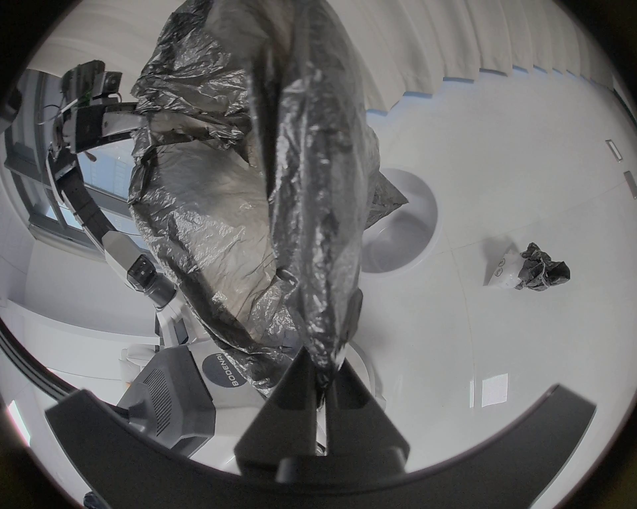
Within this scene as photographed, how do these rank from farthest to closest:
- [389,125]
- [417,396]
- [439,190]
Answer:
[389,125], [439,190], [417,396]

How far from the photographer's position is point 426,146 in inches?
19.05

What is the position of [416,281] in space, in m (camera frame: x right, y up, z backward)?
(0.276, -0.073, -0.433)

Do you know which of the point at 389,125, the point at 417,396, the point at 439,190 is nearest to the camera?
the point at 417,396

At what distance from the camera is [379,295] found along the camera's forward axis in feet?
1.584

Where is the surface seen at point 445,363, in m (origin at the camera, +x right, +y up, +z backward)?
(0.329, -0.279, -0.331)

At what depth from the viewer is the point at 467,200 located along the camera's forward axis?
384mm

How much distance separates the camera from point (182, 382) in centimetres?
16.2

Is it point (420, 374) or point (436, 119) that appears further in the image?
point (436, 119)

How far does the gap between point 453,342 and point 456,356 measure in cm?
4.0

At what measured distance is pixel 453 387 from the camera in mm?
298

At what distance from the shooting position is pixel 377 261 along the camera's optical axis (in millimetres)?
481

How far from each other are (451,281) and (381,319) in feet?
0.722

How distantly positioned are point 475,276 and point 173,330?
2.514 feet

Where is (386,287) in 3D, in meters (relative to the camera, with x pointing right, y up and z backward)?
(0.200, -0.094, -0.478)

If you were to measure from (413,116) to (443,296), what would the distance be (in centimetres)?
70.6

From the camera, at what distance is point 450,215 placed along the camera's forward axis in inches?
16.18

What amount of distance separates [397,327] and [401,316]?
0.033m

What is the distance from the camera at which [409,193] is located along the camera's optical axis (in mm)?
327

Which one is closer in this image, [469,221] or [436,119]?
[469,221]

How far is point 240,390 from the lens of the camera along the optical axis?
0.636 ft

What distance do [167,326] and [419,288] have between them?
0.673 m
